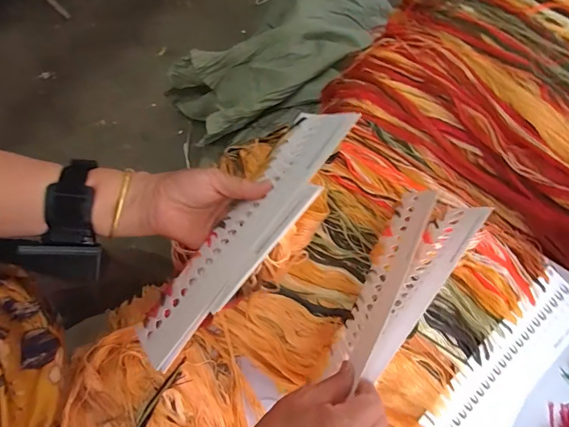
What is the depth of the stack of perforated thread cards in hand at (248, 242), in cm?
32.8
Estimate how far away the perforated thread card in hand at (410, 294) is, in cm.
39.3
